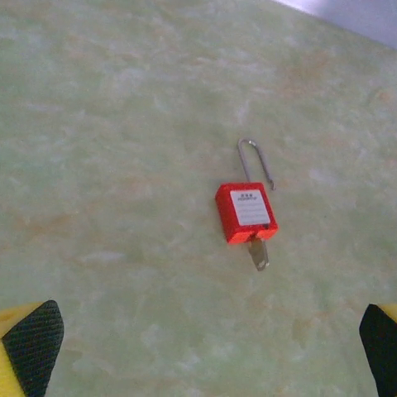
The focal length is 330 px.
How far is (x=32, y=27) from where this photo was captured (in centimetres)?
31.7

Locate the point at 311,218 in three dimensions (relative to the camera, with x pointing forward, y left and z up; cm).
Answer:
(29.6, -10.5, -1.8)

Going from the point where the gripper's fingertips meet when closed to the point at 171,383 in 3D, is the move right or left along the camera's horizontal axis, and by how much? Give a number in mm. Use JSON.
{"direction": "left", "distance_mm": 21}

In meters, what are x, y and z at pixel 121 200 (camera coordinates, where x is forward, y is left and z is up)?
(0.253, 0.059, -0.002)

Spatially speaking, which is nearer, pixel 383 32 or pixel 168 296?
pixel 168 296

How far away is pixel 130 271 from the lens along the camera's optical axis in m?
0.229

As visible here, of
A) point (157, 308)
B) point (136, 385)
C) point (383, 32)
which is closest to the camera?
point (136, 385)

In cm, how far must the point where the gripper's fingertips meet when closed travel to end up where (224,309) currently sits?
14.7

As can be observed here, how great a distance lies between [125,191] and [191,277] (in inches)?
3.32

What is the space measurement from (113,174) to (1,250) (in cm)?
9.4

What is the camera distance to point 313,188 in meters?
0.314

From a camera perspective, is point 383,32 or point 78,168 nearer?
point 78,168

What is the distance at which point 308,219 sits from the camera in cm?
29.4

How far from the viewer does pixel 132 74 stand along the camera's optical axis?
32.3 centimetres

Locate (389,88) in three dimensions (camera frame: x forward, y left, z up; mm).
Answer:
(448, -270, 155)

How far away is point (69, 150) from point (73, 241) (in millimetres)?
77

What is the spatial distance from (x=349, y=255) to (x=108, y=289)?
208 millimetres

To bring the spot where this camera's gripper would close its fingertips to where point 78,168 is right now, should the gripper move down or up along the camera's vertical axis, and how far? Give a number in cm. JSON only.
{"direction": "up", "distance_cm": 5.3}

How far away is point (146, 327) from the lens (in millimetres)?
213

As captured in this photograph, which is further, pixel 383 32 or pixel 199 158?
pixel 383 32

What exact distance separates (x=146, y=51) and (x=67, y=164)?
0.164m

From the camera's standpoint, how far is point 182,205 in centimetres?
26.6

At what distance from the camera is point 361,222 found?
31.0 cm

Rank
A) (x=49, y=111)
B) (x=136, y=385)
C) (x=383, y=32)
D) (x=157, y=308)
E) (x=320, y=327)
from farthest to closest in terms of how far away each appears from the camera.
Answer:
1. (x=383, y=32)
2. (x=49, y=111)
3. (x=320, y=327)
4. (x=157, y=308)
5. (x=136, y=385)

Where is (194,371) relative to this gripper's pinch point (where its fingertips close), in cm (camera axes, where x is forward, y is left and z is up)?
(11.3, 0.7, -8.1)

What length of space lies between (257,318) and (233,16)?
1.248ft

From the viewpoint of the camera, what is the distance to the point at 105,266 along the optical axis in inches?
8.89
